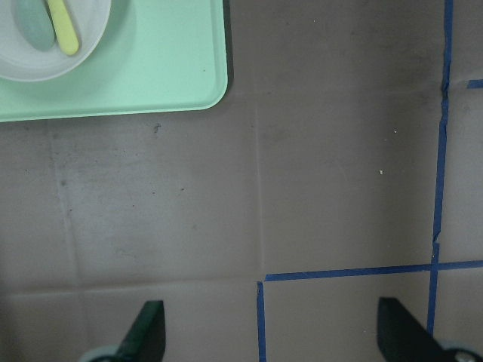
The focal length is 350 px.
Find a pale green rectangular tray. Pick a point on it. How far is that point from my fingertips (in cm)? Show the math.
Where the fingertips would meet: pixel (269, 309), depth ≈ 16.0 cm
Pale green rectangular tray: pixel (158, 60), depth ≈ 41.1 cm
Ahead = object depth - fingertip depth = 41.1 - 16.0 = 25.1 cm
Right of the fingertips ≈ -11.4 cm
Down from the fingertips ≈ -19.9 cm
Total distance = √(ahead² + right² + down²) = √(25.1² + (-11.4)² + (-19.9)²) = 34.0 cm
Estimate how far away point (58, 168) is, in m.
0.437
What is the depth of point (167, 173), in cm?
44.1
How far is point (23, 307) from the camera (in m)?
0.477
